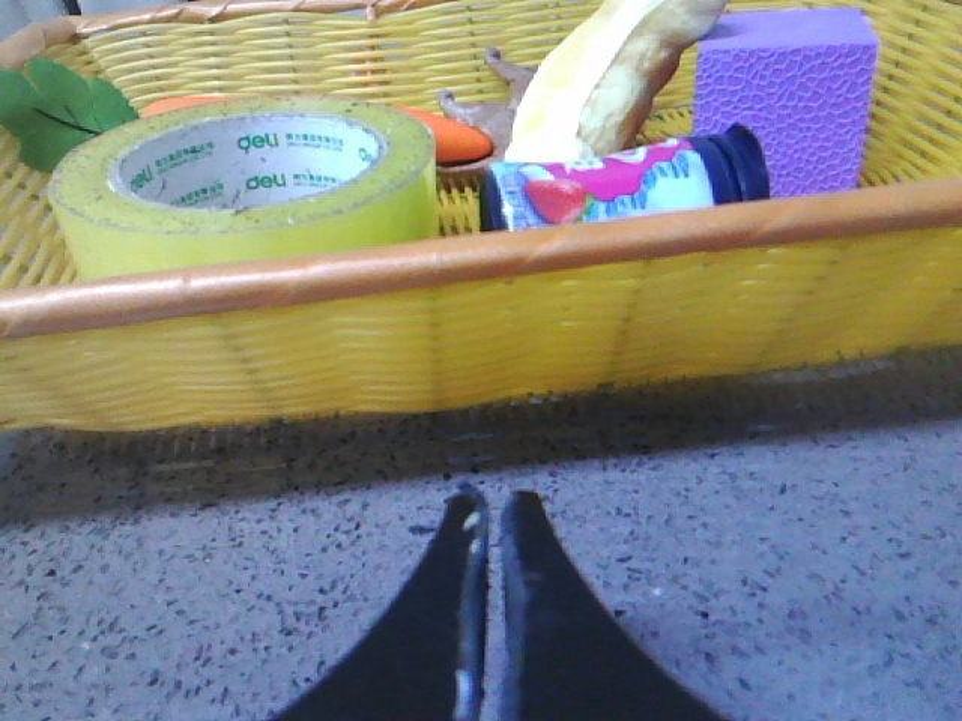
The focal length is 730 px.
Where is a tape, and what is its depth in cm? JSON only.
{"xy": [248, 179], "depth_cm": 26.7}
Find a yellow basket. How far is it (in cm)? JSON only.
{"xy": [459, 319], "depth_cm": 16.0}
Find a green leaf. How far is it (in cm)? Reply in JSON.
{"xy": [54, 108], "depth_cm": 29.1}
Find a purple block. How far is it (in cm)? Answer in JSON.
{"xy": [786, 74], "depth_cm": 26.0}
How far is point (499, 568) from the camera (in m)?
0.152
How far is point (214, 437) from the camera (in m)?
0.208
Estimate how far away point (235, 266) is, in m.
0.141
